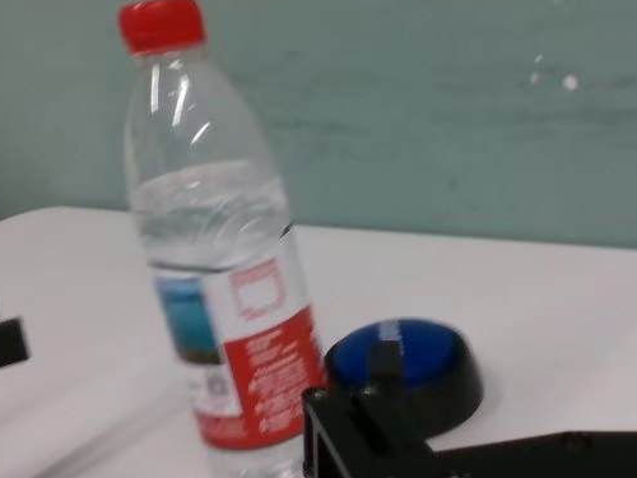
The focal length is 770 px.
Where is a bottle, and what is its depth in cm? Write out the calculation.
Pixel: (217, 273)
Edge pixels: (151, 270), (292, 236)
Apparent size = √((292 - 151)² + (270 - 236)²) = 145 px
True size ≈ 6.0 cm
Distance = focal length · true size / apparent size = 770 · 6.0 / 145 = 31.9 cm
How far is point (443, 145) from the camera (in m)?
0.622
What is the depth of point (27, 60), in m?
0.910
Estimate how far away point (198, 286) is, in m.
0.311
